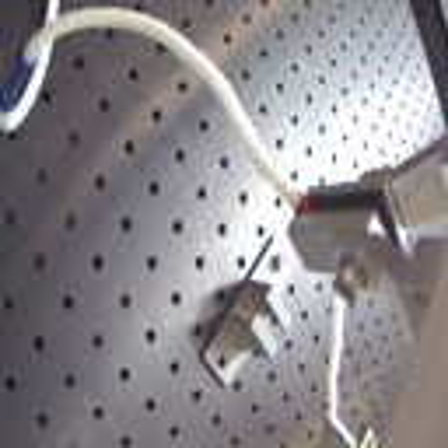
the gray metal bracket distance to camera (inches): 10
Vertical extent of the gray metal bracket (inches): 1
